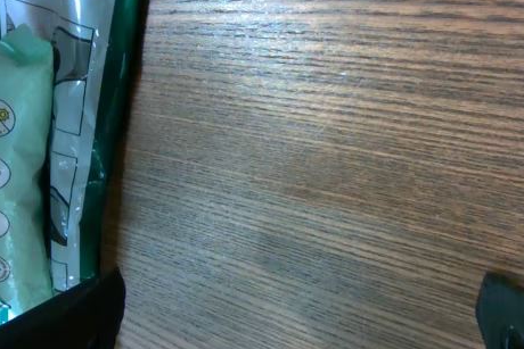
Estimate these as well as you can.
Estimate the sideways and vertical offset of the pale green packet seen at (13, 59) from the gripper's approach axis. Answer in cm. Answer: 9.8 cm to the left, 4.9 cm up.
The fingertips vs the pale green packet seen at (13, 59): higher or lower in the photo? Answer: Lower.
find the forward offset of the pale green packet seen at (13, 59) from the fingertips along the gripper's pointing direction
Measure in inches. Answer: Approximately 2.1 in.
